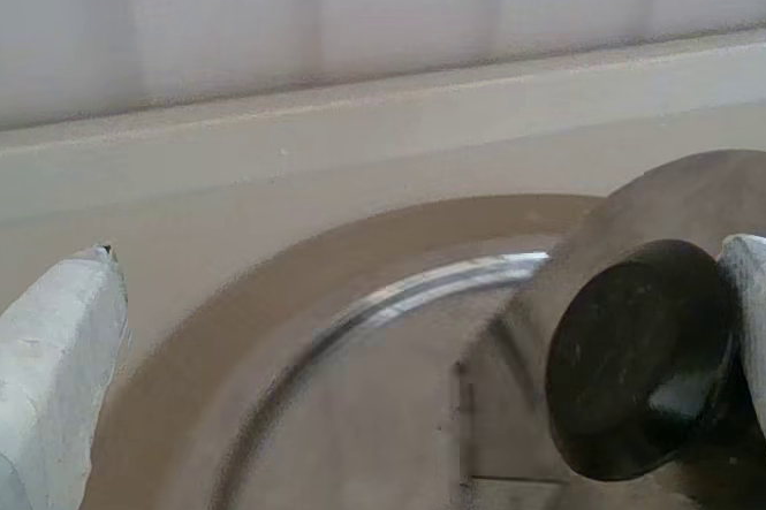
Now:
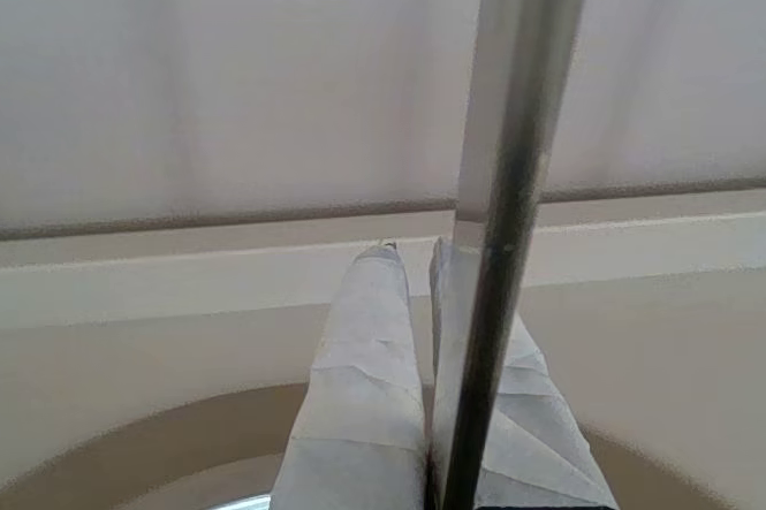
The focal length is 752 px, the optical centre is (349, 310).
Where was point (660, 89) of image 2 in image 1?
out of view
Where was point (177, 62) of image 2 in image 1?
out of view
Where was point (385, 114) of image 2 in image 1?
out of view
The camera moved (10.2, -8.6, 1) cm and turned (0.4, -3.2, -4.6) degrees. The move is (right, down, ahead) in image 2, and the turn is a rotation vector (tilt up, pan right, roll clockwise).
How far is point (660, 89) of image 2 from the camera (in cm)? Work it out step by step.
Same point in image 1: out of view, so can't triangulate
Estimated depth ~ 27.3 cm
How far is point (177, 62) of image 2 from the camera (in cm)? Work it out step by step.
Same point in image 1: out of view, so can't triangulate
Estimated depth ~ 24.6 cm
